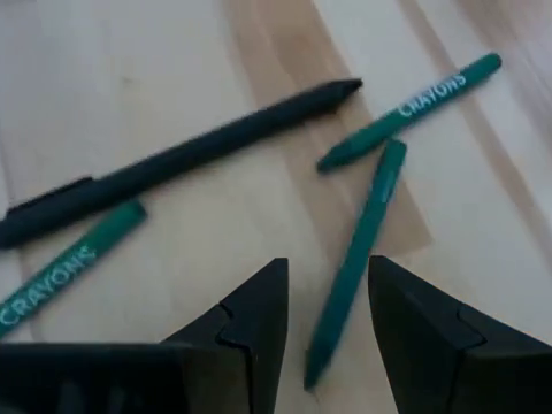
is the gripper right of the black pen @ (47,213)
(Y/N)
Answer:
Y.
how do i move the hand so it points straight at the green crayon @ (476,73), left/right and up/down
I need it in centimeters.
Answer:
6.2 cm to the right, 5.7 cm up.
Tell me how much farther the gripper must advance to line up with the black pen. I need it in centimeters.
Answer:
Approx. 1.8 cm.
